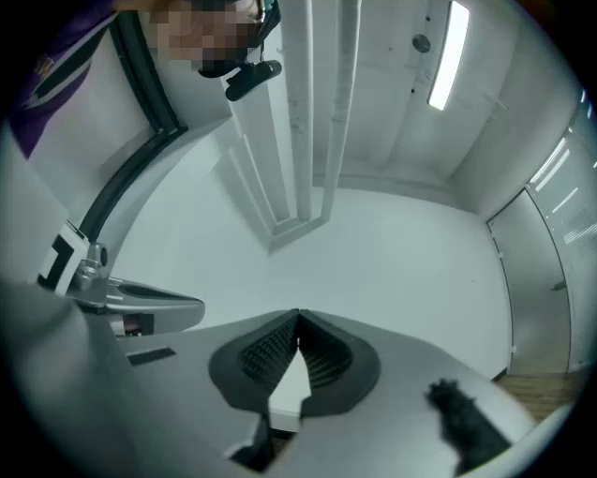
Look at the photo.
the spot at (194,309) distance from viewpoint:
13 centimeters.
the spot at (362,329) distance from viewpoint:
7 centimeters.
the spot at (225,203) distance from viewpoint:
61 centimeters.
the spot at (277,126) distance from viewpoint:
73 centimeters.
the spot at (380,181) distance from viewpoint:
195 centimeters.
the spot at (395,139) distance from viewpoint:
169 centimeters.
